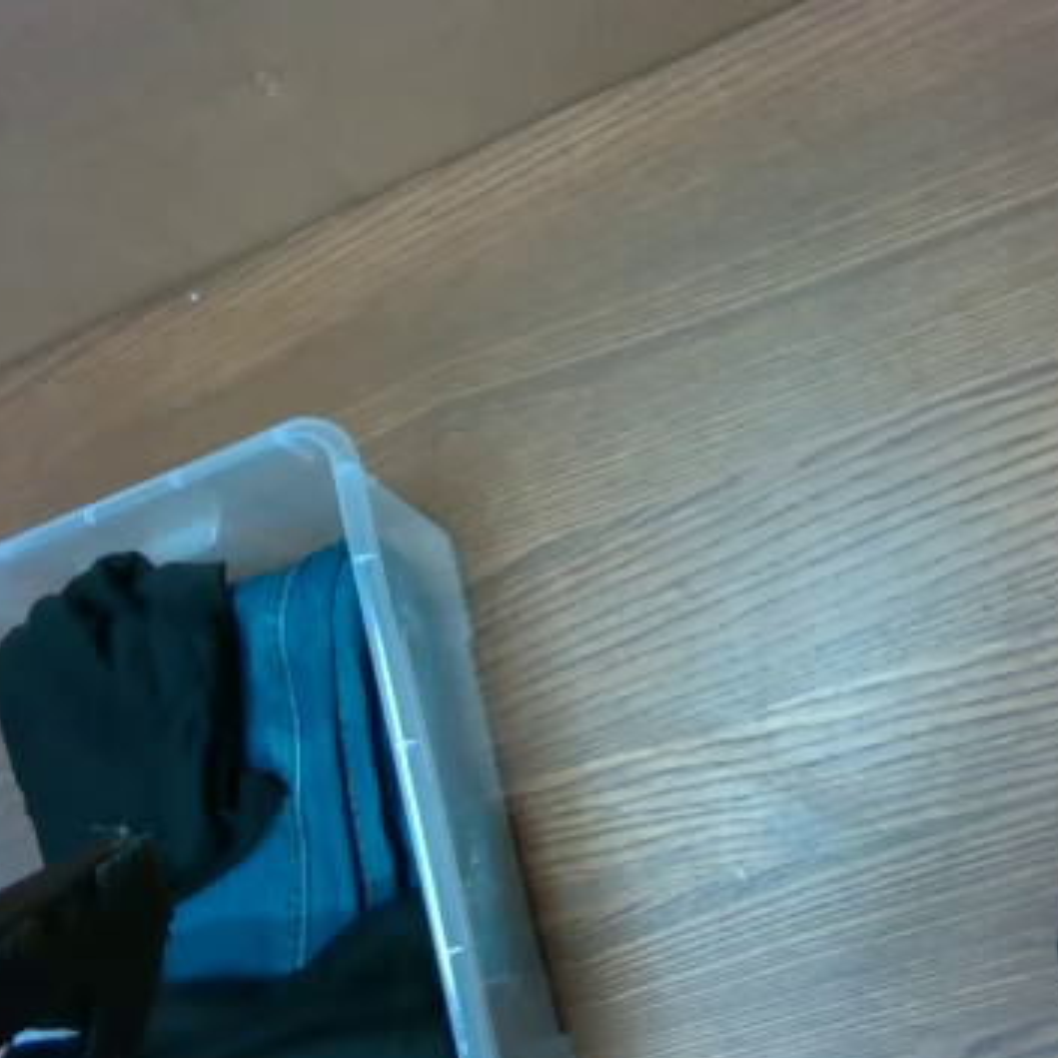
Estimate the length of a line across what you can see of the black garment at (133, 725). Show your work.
True size: about 16.3 cm
Opposite edges: (90, 570), (182, 896)
Size in the image = sqrt((182 - 90)^2 + (896 - 570)^2) = 339 px
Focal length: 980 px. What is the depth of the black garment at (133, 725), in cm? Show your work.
Distance from the camera = focal length * true size / size in the image = 980 * 16.3 / 339 = 47.1 cm
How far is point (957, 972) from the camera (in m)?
0.436
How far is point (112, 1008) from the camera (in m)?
0.086
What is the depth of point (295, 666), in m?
0.471
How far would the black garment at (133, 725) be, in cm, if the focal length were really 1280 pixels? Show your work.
Distance from the camera = focal length * true size / size in the image = 1280 * 16.3 / 339 = 61.5 cm
